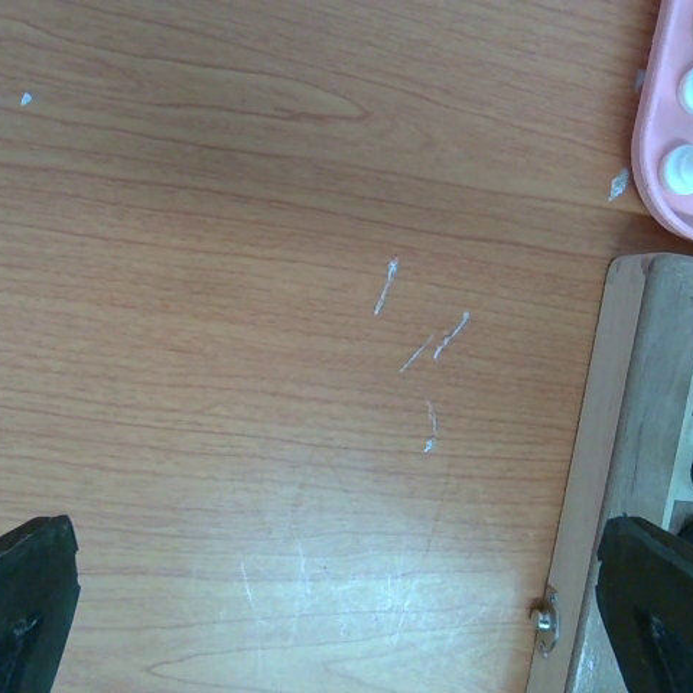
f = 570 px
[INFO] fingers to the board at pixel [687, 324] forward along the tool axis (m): 0.106
